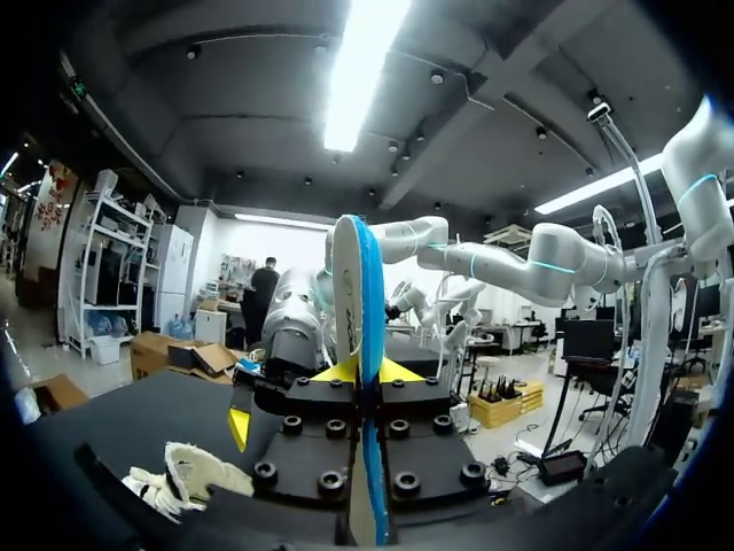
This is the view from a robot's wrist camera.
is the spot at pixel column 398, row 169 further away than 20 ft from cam no
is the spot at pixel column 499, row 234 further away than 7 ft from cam yes
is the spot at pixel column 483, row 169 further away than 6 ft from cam yes
